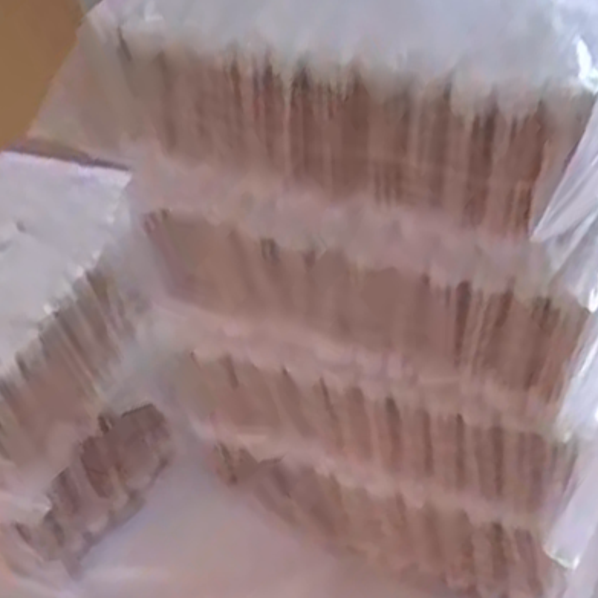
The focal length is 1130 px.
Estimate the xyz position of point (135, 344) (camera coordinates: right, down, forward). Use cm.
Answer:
(-8.7, 2.5, 61.1)

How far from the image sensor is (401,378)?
50.0 cm

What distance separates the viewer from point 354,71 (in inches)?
16.00

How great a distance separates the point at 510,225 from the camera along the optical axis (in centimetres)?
42.3

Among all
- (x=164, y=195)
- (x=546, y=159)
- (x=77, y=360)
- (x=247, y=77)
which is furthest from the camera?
(x=77, y=360)

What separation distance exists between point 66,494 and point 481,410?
0.24 metres

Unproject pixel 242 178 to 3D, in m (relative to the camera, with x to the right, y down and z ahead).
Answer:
(-0.023, -0.049, 0.469)

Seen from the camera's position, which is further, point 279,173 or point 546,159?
point 279,173

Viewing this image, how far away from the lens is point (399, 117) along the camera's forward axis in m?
0.41

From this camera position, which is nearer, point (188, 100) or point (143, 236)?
point (188, 100)

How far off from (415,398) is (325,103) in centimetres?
14.6

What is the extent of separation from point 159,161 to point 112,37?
0.185ft

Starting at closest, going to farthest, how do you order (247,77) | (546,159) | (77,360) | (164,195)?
(546,159)
(247,77)
(164,195)
(77,360)

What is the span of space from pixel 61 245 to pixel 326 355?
169mm

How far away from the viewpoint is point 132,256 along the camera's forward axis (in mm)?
524

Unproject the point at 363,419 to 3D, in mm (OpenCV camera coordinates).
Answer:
(30, 56, 524)

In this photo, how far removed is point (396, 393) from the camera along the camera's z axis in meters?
0.51

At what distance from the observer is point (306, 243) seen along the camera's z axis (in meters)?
0.48

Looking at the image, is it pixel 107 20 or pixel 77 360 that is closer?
pixel 107 20

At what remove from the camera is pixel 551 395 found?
0.46 m

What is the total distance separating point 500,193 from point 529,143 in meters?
0.03

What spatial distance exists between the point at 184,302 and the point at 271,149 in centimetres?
10.3

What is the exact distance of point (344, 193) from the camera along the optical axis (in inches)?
17.71
